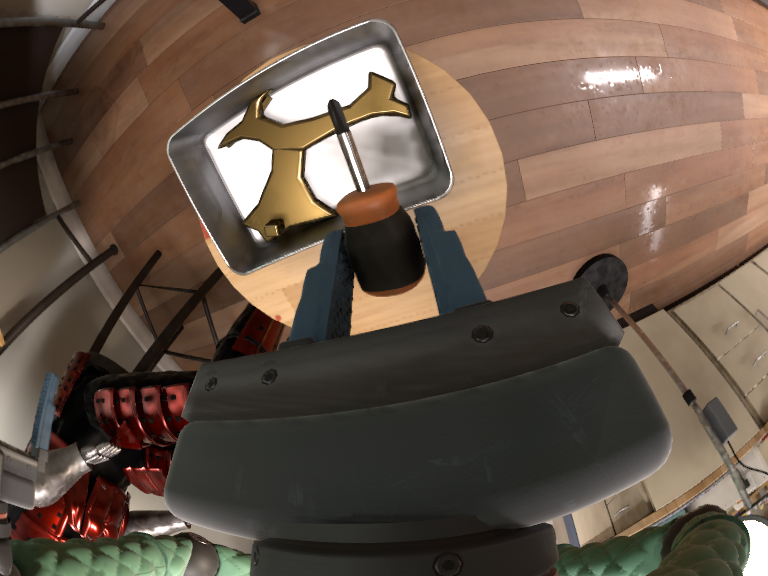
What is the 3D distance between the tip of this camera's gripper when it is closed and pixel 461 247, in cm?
5.5

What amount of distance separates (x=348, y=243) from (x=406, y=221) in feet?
0.09

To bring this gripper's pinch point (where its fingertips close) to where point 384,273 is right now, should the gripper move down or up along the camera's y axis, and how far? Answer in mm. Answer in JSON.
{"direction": "down", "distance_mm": 21}

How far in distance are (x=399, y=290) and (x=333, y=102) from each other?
0.09 metres

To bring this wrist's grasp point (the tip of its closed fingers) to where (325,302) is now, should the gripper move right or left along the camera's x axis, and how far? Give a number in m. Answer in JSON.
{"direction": "left", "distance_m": 0.020}

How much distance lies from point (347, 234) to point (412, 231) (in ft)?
0.10

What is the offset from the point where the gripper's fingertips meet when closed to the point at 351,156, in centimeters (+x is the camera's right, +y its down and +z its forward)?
(-1.3, -2.8, -3.4)

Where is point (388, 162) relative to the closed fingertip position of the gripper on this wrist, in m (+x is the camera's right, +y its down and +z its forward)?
(0.004, -0.082, 0.094)

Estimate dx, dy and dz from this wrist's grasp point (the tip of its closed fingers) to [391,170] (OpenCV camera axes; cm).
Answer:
(0.7, -7.6, 9.8)

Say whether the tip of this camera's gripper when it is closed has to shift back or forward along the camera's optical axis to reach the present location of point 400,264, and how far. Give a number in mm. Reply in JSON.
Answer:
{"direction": "back", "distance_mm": 21}

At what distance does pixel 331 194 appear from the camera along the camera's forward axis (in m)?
0.26

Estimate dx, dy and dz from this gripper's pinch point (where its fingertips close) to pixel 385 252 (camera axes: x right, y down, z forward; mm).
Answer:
(1, 12, -24)

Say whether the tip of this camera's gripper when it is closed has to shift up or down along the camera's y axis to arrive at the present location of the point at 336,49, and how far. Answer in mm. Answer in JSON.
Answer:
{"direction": "up", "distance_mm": 153}

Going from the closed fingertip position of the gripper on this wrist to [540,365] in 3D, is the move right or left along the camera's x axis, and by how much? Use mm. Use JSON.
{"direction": "right", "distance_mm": 30}

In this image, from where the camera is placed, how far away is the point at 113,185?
810mm

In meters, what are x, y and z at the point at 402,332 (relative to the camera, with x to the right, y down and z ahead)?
(0.004, 0.010, 0.066)

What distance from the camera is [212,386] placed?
6.9cm

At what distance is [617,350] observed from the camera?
45 millimetres

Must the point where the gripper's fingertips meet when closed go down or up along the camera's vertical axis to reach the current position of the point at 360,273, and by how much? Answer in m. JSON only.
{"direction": "down", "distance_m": 0.021}

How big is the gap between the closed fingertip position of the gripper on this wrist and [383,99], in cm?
13.4
